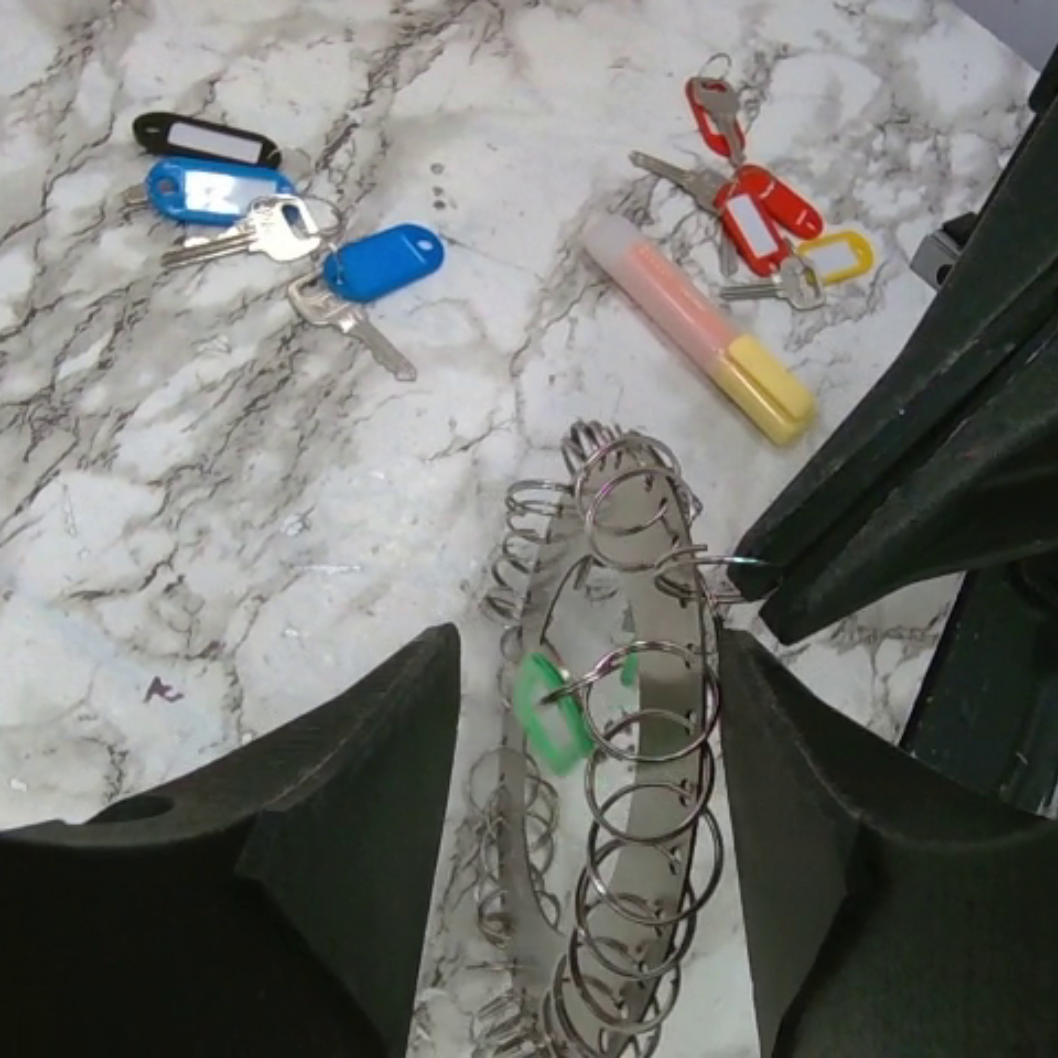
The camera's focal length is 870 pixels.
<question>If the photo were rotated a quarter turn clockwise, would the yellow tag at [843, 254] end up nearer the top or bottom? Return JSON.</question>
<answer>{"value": "bottom"}</answer>
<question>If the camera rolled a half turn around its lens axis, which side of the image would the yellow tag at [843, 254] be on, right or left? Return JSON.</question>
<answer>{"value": "left"}</answer>
